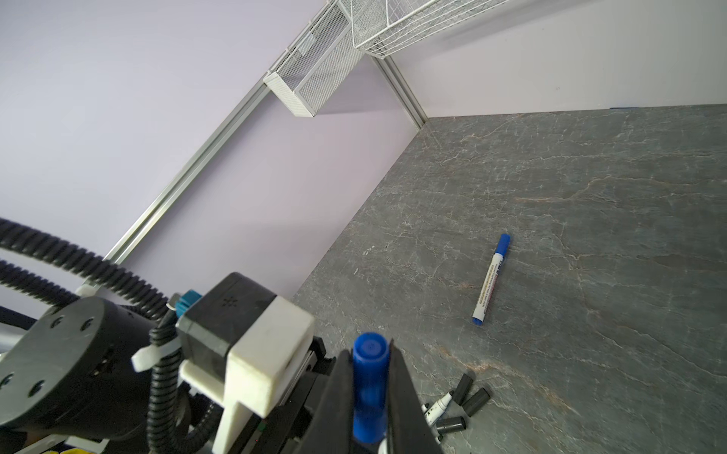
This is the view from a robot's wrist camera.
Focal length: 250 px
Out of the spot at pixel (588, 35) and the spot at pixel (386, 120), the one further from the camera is the spot at pixel (386, 120).
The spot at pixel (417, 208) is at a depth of 23.3 inches.
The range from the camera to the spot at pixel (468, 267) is 16.8 inches.
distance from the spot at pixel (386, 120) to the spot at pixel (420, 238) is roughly 15.6 inches
